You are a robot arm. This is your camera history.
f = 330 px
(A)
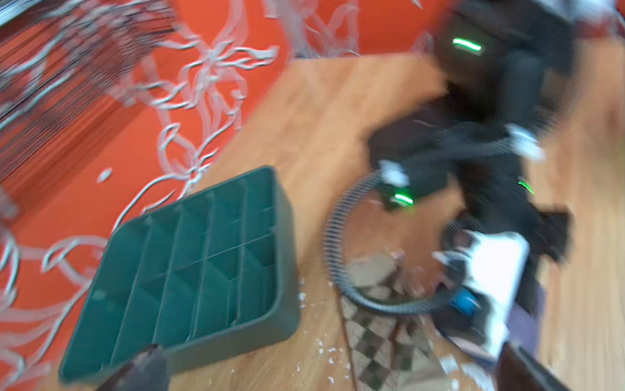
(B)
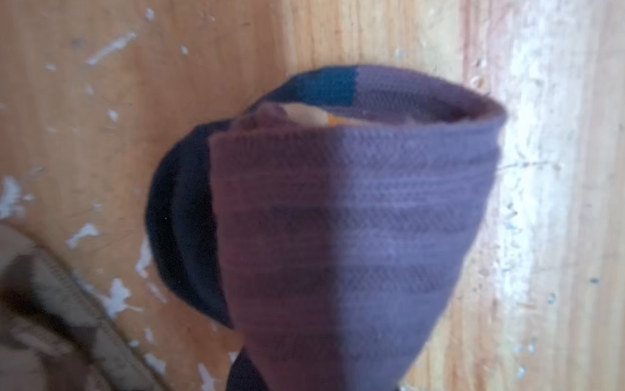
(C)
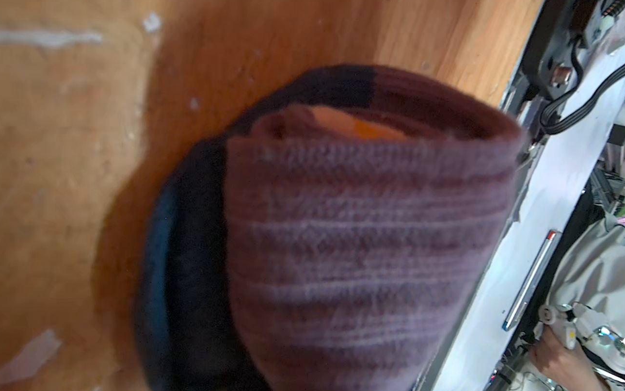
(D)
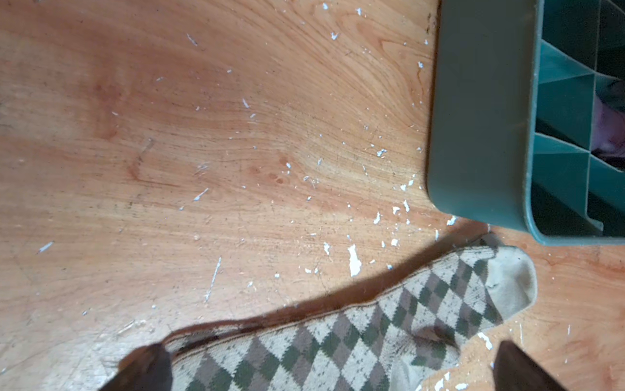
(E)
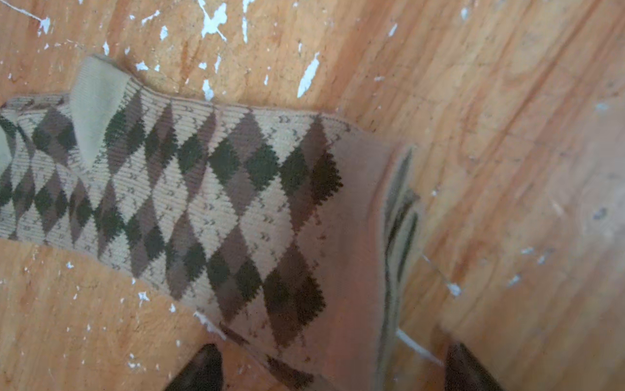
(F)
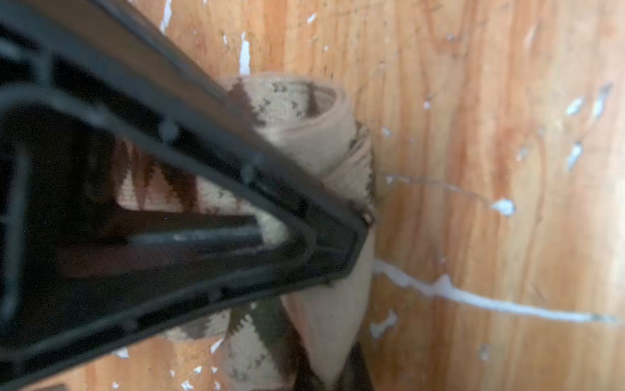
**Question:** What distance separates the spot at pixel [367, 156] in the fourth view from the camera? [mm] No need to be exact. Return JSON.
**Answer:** {"estimate_mm": 227}

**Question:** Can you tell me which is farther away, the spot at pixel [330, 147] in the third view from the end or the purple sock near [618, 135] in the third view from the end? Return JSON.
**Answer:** {"estimate": "purple sock near [618, 135] in the third view from the end"}

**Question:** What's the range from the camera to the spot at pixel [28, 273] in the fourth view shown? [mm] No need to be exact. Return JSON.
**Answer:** {"estimate_mm": 146}

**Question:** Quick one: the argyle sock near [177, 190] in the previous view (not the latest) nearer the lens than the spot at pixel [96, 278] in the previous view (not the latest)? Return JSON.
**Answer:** {"estimate": true}

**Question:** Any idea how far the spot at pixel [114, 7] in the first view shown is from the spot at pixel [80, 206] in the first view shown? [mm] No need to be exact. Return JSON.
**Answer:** {"estimate_mm": 325}

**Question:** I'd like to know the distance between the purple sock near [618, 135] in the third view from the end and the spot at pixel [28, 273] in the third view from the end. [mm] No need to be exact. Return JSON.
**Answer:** {"estimate_mm": 416}

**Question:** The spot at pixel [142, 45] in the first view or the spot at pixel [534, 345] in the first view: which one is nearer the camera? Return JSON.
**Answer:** {"estimate": "spot at pixel [534, 345] in the first view"}

